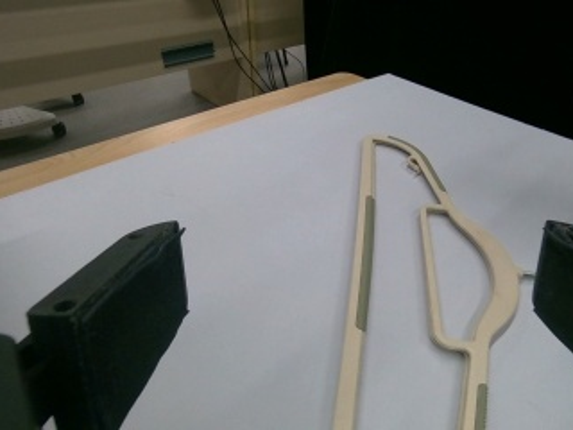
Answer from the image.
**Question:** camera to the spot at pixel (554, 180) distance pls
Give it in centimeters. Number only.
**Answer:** 39.4

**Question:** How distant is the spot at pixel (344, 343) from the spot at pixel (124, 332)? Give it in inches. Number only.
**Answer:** 8.0

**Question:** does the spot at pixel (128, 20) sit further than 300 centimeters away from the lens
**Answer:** no

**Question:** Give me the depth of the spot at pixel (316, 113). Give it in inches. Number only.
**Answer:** 20.8

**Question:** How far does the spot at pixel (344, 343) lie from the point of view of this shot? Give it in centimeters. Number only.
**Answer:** 25.1

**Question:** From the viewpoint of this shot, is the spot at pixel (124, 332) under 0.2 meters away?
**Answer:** yes

